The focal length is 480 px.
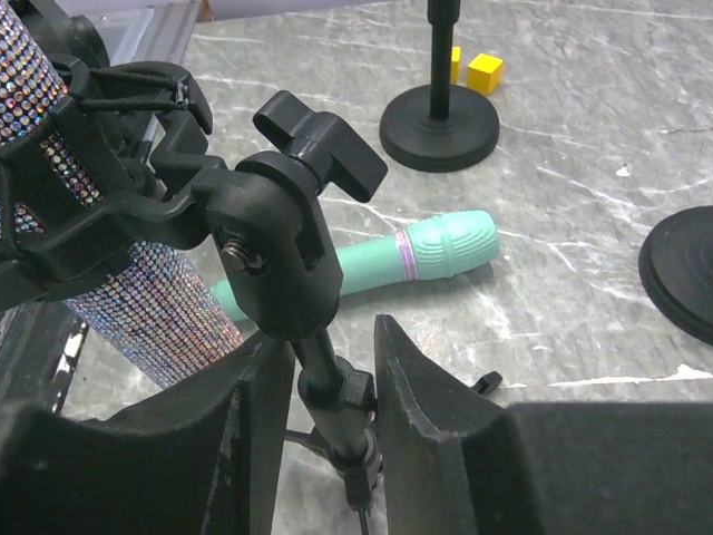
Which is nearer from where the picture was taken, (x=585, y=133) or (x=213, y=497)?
(x=213, y=497)

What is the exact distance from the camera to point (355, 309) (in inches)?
13.96

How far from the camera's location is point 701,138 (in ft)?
1.37

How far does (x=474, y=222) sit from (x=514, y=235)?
62 mm

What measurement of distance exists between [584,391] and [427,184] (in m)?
0.20

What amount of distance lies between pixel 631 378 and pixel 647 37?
1.298 ft

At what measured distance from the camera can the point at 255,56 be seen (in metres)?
0.56

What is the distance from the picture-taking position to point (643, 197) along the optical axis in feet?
1.27

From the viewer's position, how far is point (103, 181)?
0.427ft

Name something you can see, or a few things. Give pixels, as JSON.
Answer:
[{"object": "black tripod stand", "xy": [273, 240]}]

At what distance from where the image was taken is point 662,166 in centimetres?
40.5

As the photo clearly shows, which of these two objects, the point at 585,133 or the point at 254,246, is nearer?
the point at 254,246

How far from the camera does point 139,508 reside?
0.05 m

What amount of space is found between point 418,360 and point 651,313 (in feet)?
0.97

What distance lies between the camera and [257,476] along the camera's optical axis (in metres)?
0.09

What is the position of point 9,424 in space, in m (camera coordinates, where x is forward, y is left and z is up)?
(0.033, 0.024, -0.011)

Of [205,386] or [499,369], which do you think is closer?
[205,386]

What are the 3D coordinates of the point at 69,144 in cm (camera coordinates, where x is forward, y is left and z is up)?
(12.2, 7.3, 3.1)
